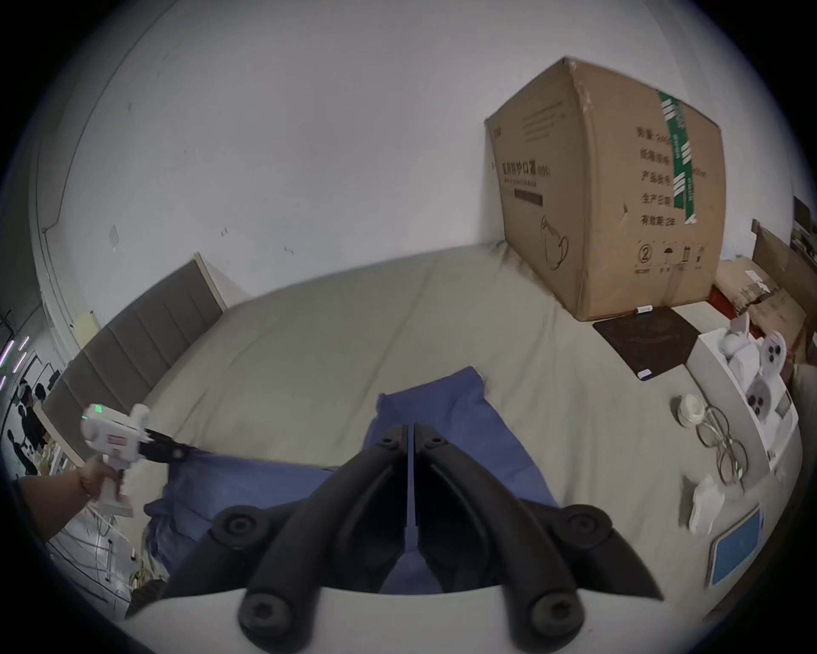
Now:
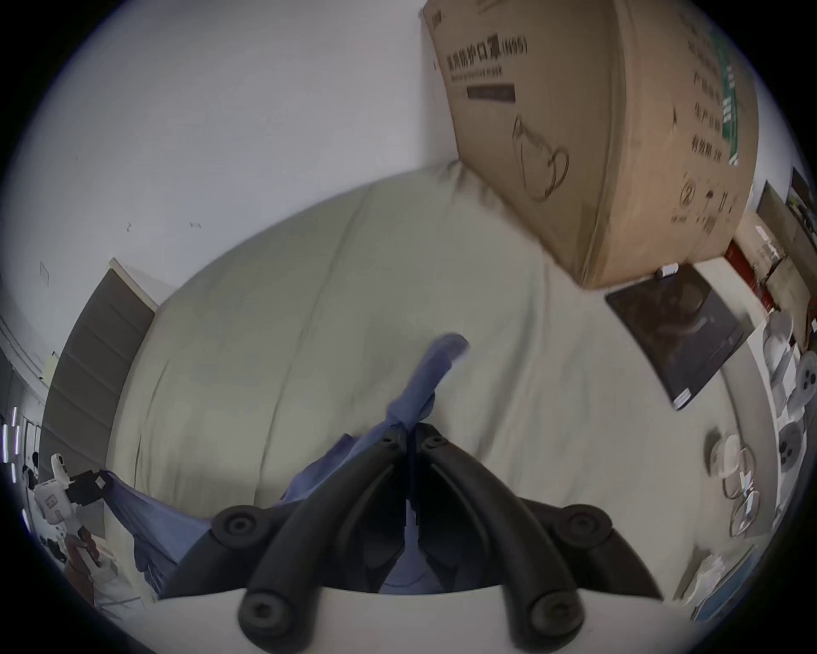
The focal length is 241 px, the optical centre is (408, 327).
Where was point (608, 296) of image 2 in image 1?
[594, 324]
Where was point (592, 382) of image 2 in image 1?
[578, 363]
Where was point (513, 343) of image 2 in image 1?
[532, 343]
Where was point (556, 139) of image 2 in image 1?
[562, 231]
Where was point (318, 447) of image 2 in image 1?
[411, 389]
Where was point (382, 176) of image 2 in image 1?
[446, 247]
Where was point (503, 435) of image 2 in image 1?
[525, 383]
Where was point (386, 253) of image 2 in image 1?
[455, 297]
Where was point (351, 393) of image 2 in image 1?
[435, 363]
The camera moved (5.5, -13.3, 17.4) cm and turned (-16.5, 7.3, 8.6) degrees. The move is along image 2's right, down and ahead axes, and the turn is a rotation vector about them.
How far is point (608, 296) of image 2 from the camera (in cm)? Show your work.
In image 1: (594, 324)
Lens distortion: too large to triangulate
Depth by eye ≈ 23.3 cm
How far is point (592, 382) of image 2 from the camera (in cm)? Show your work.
In image 1: (578, 363)
Lens distortion: too large to triangulate
Depth by eye ≈ 18.6 cm
